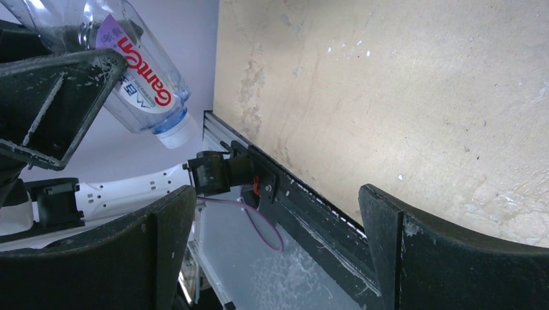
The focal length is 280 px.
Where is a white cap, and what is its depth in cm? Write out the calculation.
Location: (174, 137)
Edges: (164, 143), (195, 122)
Apparent span = √((195 − 164)² + (143 − 122)²) = 37 px
Physical span ≈ 2.9 cm
Distance from the camera = focal length × physical span / apparent span = 280 × 2.9 / 37 = 21.9 cm
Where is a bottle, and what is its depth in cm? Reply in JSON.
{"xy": [77, 25], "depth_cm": 15.7}
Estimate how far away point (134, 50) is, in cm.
17.0
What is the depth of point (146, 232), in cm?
9.4
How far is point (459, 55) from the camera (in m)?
0.277
